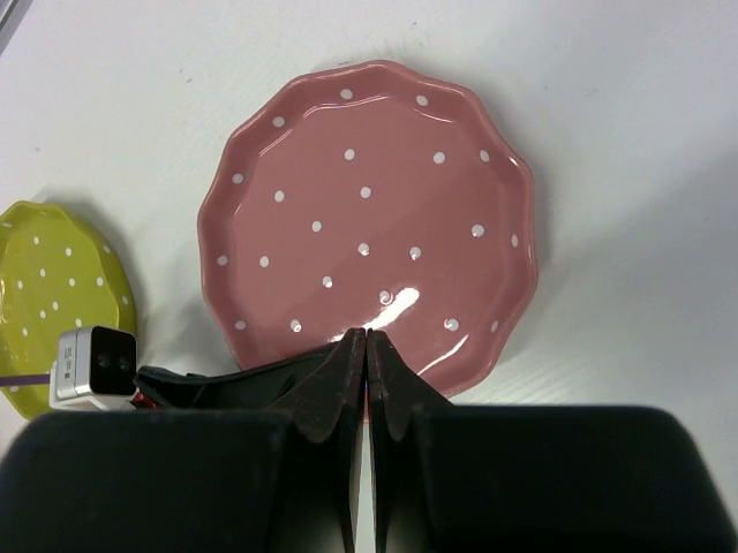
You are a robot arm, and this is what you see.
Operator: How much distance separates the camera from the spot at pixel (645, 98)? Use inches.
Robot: approximately 8.2 in
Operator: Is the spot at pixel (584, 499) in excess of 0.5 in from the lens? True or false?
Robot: true
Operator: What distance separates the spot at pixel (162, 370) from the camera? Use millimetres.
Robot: approximately 258 mm
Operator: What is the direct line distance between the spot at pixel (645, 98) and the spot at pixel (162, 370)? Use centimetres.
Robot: approximately 28.6 cm
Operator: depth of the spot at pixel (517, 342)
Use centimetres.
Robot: approximately 24.4 cm
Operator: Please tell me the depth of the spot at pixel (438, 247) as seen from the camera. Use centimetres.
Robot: approximately 25.2 cm
